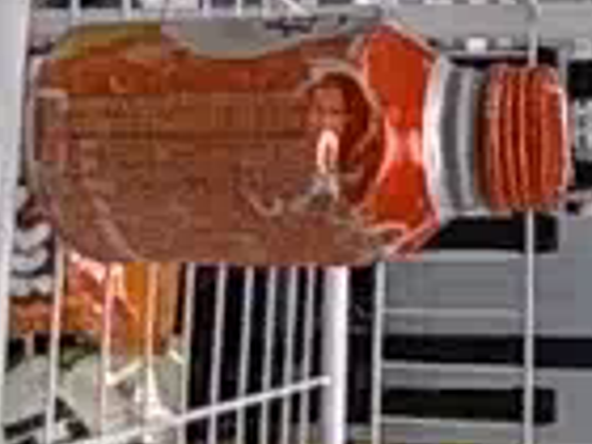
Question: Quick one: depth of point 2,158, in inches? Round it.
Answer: Approximately 9 inches

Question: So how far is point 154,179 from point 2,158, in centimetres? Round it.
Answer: Approximately 3 centimetres

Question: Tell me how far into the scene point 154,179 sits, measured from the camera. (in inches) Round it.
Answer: Approximately 9 inches

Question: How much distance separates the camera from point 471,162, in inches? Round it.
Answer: Approximately 9 inches

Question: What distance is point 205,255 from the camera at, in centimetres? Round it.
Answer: Approximately 24 centimetres

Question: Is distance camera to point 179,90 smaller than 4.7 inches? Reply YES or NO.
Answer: NO

